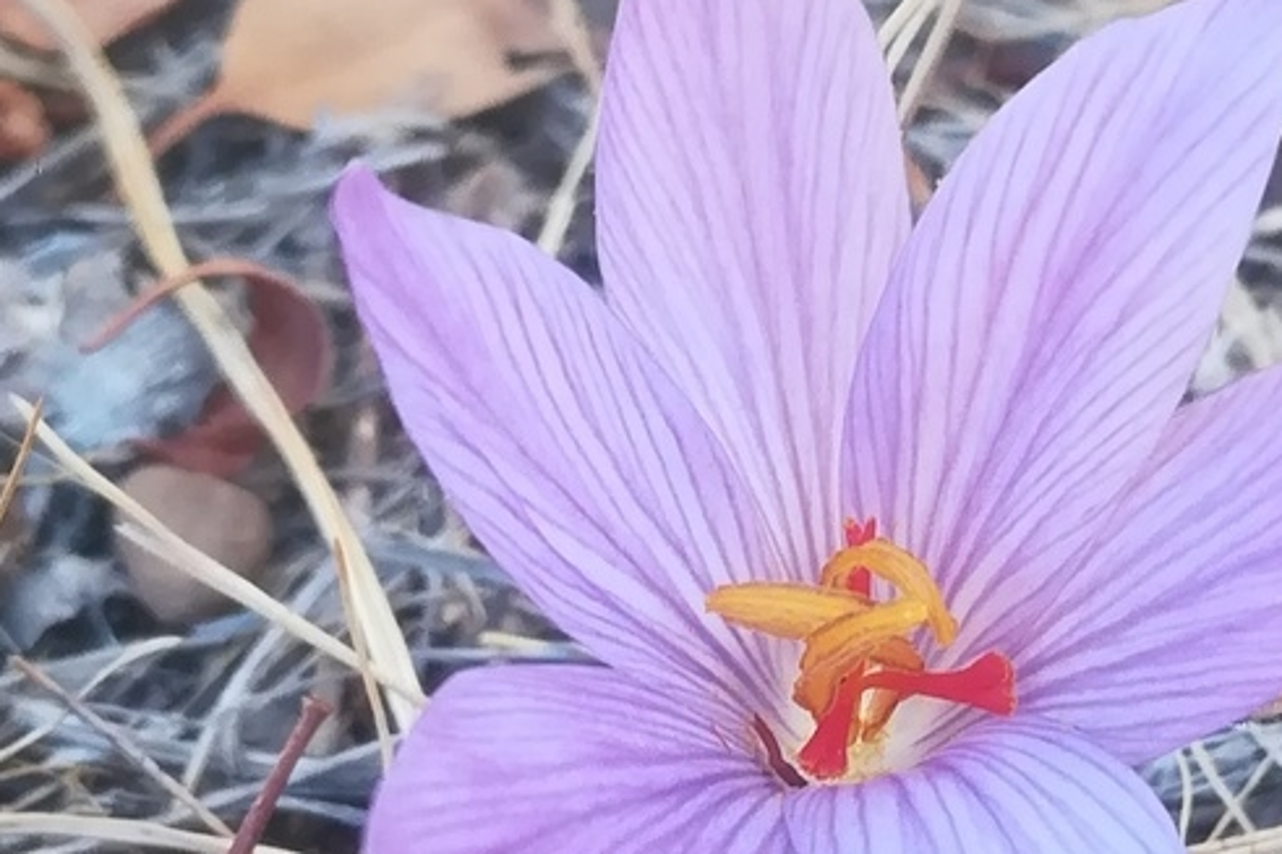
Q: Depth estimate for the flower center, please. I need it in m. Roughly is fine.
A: 0.14
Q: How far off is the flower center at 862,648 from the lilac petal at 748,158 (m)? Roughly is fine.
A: 0.02
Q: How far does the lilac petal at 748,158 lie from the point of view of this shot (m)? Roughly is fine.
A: 0.14
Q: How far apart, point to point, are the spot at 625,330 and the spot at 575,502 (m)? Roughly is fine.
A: 0.01
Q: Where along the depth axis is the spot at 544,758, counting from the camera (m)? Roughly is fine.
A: 0.12
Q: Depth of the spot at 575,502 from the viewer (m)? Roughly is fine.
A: 0.14
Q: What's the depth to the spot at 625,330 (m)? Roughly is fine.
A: 0.14
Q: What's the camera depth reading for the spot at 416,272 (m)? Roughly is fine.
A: 0.13
